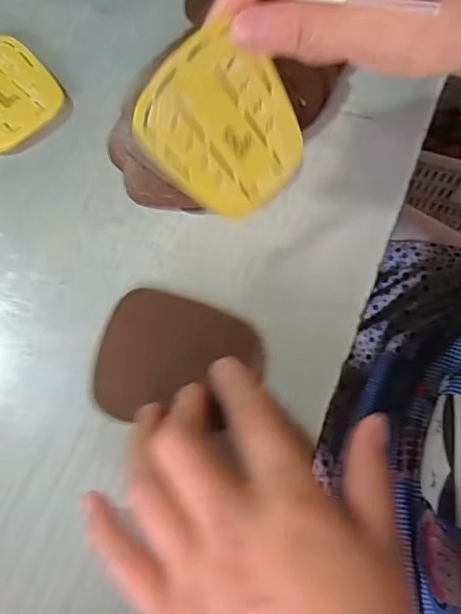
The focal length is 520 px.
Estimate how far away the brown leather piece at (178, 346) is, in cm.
27.4
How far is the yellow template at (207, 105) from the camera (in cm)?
25.3
